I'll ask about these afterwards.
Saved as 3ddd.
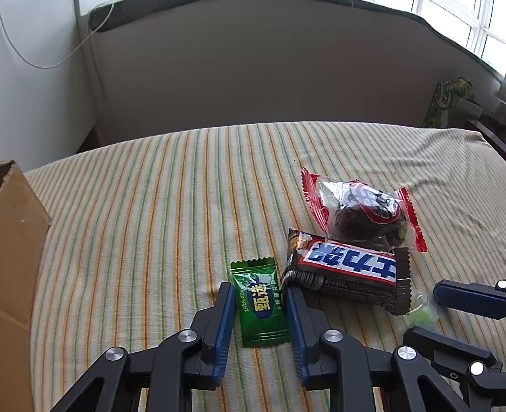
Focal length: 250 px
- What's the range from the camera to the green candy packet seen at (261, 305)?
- Depth: 11.2 centimetres.
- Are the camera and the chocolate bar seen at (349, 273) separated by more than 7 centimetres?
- yep
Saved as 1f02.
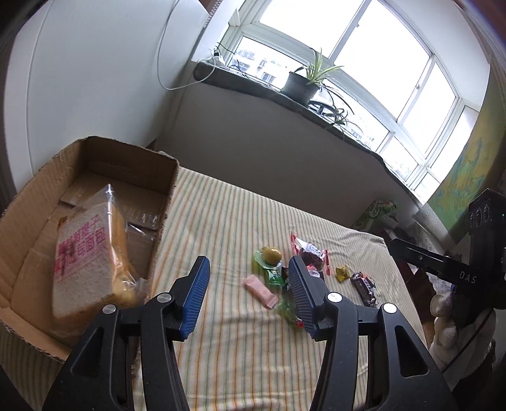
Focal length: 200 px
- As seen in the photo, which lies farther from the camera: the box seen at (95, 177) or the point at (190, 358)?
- I think the box seen at (95, 177).
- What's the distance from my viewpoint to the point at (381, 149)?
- Somewhere near 148.8 centimetres.
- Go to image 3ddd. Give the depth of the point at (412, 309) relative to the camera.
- It's about 11.2 centimetres away.
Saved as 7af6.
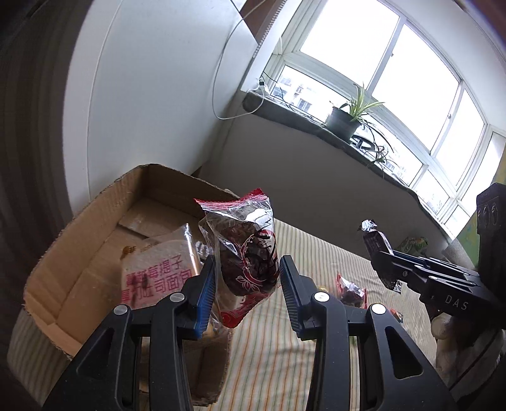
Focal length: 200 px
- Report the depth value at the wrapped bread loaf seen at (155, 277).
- That's 14.8 centimetres.
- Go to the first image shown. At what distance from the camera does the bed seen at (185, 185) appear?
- I'd estimate 17.6 centimetres.
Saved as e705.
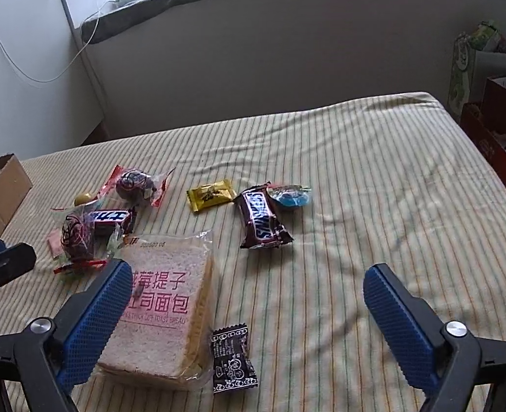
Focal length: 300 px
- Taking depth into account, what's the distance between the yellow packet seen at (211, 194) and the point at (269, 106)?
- I'd say 59.2 centimetres.
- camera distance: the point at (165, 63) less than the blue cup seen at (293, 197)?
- nope
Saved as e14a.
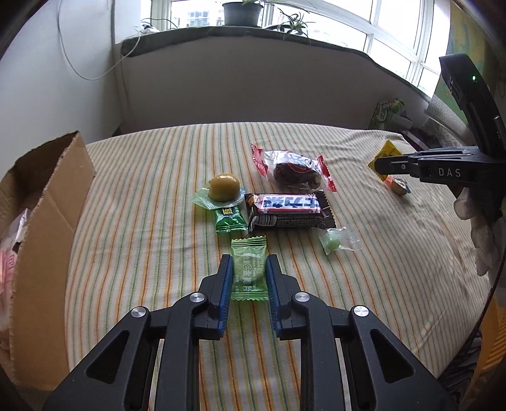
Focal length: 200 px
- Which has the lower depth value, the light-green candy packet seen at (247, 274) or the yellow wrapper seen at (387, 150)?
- The light-green candy packet sits closer.
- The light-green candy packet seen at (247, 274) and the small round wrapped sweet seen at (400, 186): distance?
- Around 22.8 centimetres, point to point.
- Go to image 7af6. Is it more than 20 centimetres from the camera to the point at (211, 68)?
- yep
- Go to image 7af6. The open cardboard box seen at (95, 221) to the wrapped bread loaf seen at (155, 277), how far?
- Close to 10.2 centimetres.
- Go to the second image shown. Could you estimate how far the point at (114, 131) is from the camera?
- Its depth is about 33.1 centimetres.
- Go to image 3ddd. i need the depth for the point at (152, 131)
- 64.1 centimetres from the camera.
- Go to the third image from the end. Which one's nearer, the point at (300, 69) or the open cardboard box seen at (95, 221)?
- The open cardboard box seen at (95, 221).
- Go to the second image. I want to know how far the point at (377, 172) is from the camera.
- 81.8 centimetres from the camera.
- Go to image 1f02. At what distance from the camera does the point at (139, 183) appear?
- The depth is 25.6 centimetres.
